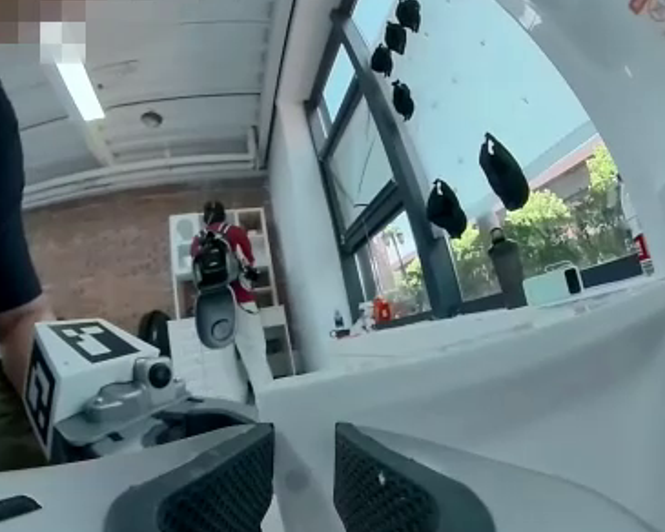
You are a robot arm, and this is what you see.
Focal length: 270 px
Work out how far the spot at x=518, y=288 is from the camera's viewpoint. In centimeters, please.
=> 71
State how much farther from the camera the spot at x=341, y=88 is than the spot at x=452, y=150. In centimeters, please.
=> 85
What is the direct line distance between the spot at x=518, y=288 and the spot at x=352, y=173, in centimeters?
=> 140
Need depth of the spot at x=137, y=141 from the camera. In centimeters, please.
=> 260
